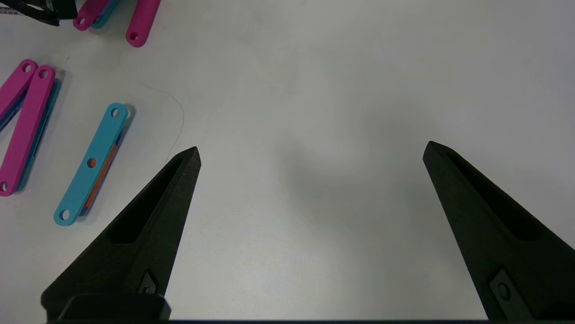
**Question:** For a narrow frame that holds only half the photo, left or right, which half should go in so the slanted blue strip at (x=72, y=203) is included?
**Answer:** Left

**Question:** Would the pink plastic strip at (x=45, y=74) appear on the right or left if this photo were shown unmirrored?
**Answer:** Left

